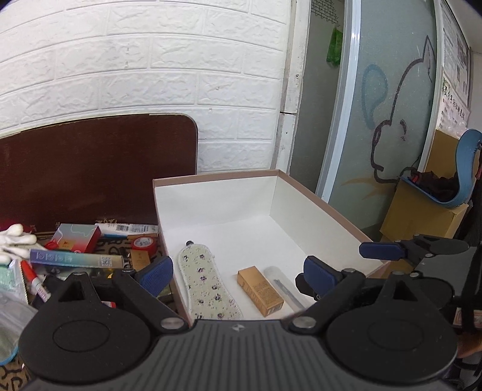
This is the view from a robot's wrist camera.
**Question:** How far is the brown board at (90,168) from me, looking through this camera? A rough figure will do.
**Answer:** About 14 inches

**Question:** How far is the red tape roll at (144,244) from me, looking through this camera? A rough figure will do.
**Answer:** About 14 inches

**Question:** How far is the long teal carton at (75,259) from me, looking through this camera? A rough figure will do.
**Answer:** About 10 inches

**Question:** How far is the red carton at (77,238) from me, looking through this camera? A rough figure will do.
**Answer:** About 13 inches

**Question:** How far is the floral insole at (208,283) from me, looking through this camera? A rough figure will do.
**Answer:** About 13 inches

**Question:** How far is the small gold carton at (260,287) from me, looking through this camera? A rough figure will do.
**Answer:** About 12 inches

